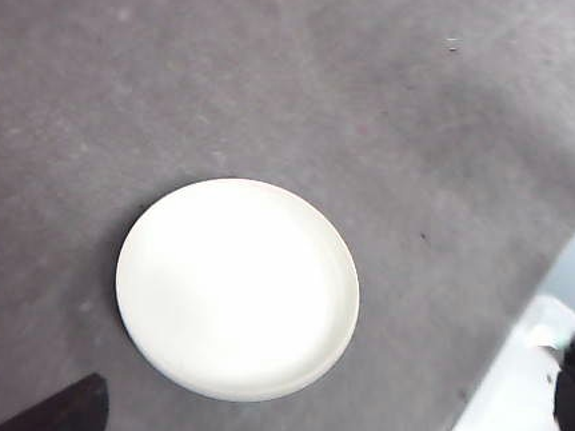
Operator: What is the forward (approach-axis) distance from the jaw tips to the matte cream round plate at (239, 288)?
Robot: Estimated 37.6 centimeters.
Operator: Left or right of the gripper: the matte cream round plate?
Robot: Confirmed: left.
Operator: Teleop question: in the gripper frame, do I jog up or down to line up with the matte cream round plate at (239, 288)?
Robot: It's down in the gripper's frame.
